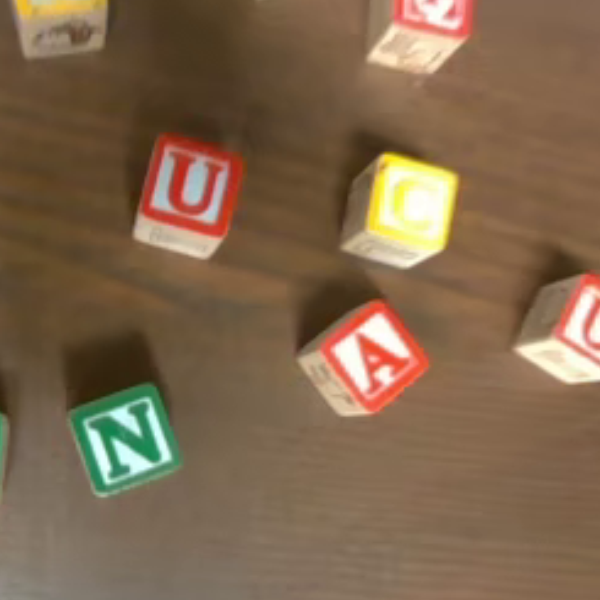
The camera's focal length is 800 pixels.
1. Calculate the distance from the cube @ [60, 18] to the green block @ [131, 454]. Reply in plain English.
The green block @ [131, 454] lies at a distance from the cube @ [60, 18] of about 148 mm.
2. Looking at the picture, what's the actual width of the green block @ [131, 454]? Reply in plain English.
The real width of the green block @ [131, 454] is roughly 29 mm.
